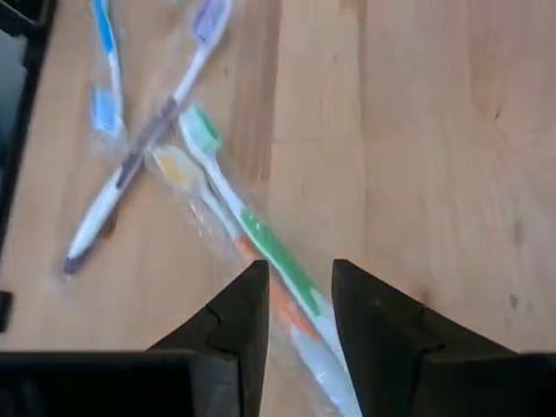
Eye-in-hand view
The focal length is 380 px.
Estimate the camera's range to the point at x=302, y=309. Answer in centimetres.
Approx. 17.4 centimetres
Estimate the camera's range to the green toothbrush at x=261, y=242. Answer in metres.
Approx. 0.186 metres
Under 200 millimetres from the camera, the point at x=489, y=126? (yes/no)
Yes
